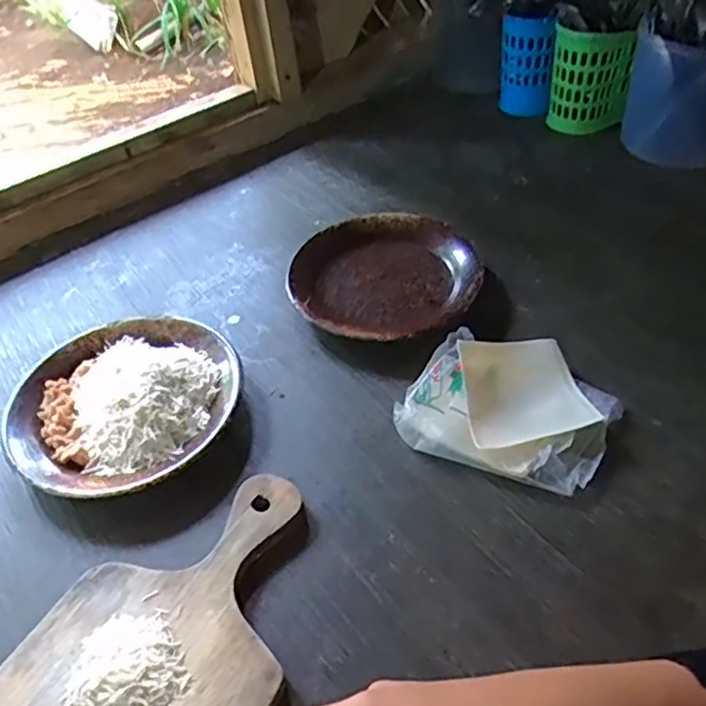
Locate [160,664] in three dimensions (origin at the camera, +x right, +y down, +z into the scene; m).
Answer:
(-0.116, 0.188, 0.396)

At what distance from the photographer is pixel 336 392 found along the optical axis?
0.56 m

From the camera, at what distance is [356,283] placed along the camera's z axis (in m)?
0.65

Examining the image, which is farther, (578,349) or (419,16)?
(419,16)

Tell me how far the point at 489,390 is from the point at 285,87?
1.771 ft

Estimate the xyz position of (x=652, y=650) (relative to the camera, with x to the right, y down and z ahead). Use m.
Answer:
(0.182, 0.181, 0.399)

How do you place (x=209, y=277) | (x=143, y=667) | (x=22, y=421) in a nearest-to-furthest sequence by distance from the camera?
(x=143, y=667), (x=22, y=421), (x=209, y=277)

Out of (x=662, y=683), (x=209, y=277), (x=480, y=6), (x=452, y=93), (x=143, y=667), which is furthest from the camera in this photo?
(x=452, y=93)

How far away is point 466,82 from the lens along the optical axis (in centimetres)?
91.5

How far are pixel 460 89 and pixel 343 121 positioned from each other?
0.642 feet

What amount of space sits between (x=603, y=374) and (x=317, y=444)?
0.25 meters

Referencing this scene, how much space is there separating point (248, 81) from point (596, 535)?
2.275ft

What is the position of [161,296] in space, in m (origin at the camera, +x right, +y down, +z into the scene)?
(-0.197, -0.058, 0.673)

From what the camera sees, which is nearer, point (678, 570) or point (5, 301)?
point (678, 570)

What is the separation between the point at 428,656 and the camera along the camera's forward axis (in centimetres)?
40.7

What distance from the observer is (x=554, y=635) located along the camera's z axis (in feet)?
1.34

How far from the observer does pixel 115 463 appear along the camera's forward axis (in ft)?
1.64

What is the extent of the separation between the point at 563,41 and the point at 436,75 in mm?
216

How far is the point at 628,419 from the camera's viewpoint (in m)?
0.51

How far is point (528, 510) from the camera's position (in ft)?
1.54

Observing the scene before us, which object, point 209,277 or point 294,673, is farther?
point 209,277

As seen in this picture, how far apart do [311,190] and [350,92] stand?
0.920 feet

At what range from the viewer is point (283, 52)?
831mm
